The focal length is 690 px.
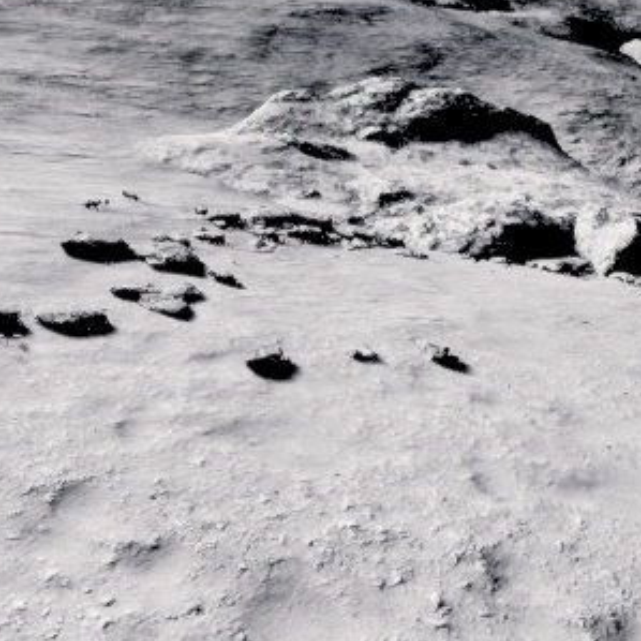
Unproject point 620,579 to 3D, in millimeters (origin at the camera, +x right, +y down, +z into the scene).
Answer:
(2837, 2357, 7442)

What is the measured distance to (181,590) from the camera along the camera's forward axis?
6185 millimetres

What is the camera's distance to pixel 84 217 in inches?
709

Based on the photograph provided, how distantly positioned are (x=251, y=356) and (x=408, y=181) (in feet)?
75.8

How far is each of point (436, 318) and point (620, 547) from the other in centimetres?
652

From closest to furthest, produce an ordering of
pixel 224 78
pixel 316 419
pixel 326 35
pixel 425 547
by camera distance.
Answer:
pixel 425 547 → pixel 316 419 → pixel 224 78 → pixel 326 35

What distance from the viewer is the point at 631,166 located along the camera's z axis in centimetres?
5342

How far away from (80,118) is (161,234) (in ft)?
69.8

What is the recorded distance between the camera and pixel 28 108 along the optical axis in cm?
3356

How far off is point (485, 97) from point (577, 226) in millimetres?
45424

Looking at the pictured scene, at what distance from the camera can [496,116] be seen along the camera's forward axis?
142 feet

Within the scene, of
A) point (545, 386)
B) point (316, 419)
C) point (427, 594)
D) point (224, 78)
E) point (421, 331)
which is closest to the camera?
point (427, 594)

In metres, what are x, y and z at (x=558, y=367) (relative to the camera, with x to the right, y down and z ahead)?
(4.01, 0.66, 12.38)

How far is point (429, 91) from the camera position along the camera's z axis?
147ft

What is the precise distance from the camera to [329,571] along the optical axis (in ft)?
22.1

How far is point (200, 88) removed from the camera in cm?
4959

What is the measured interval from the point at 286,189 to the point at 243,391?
19115 mm

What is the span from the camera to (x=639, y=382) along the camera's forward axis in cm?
1234

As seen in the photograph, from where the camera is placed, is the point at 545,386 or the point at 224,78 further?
the point at 224,78

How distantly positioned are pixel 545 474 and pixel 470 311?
6.18m

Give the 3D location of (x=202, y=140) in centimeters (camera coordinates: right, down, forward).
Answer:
(-561, -861, 3130)

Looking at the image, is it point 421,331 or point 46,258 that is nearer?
point 421,331

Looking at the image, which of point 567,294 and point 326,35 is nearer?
point 567,294
